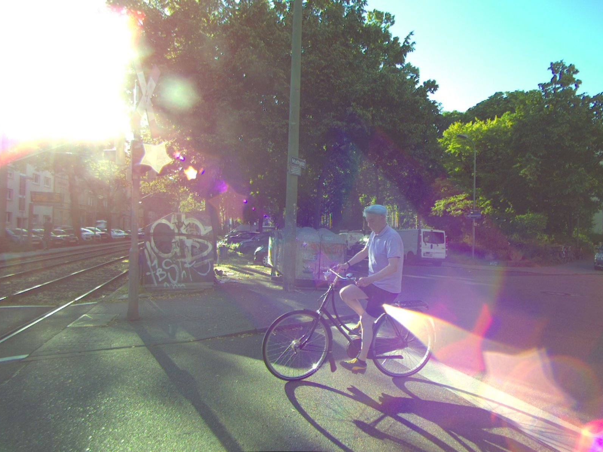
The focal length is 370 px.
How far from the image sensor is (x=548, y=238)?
26308 millimetres

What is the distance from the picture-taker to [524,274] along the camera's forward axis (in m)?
15.4

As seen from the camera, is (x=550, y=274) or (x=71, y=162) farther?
(x=71, y=162)

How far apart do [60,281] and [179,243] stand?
503cm

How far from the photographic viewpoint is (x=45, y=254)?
1836 centimetres

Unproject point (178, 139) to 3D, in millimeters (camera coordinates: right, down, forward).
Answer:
(-4513, -3039, 13356)

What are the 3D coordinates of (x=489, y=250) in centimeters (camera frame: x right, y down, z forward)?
(1046, 132, 2114)

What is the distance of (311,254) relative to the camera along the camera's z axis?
9.76m

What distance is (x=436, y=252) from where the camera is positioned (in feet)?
66.9

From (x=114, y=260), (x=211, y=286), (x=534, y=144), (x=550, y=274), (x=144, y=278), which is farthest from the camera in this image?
(x=534, y=144)

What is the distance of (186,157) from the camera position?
16.6 meters

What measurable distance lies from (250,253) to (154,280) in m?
10.3

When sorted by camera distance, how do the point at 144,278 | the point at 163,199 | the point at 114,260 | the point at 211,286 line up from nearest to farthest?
the point at 144,278
the point at 211,286
the point at 114,260
the point at 163,199

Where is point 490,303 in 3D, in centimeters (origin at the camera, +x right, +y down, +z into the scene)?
(422, 167, 849)

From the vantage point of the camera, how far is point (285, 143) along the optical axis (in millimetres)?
9330

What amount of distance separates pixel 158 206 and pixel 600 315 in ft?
243

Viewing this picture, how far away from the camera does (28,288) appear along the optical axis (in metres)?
9.07

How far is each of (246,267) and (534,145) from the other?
23.5 meters

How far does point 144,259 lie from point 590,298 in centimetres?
1098

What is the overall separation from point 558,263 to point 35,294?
24.7 m

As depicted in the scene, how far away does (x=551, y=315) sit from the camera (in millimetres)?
7357

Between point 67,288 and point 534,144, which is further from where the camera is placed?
point 534,144

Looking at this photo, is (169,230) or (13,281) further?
(13,281)
